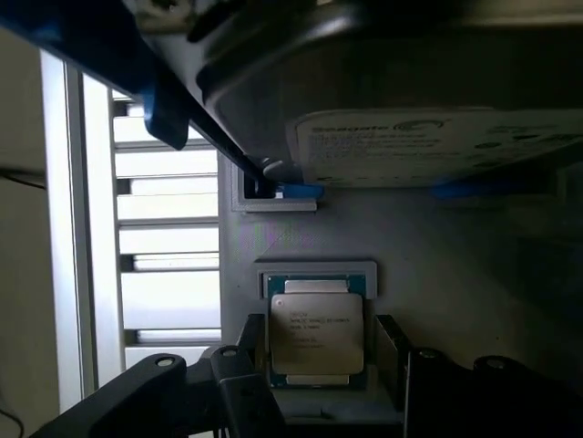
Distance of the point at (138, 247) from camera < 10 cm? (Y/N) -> N
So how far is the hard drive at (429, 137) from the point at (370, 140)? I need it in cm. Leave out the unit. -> 1.1
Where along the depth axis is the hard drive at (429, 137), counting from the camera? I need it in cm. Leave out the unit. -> 6.9
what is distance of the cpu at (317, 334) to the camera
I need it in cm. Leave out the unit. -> 16.1
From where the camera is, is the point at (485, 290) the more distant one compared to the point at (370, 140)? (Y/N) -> Y
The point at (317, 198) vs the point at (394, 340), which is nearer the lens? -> point at (394, 340)
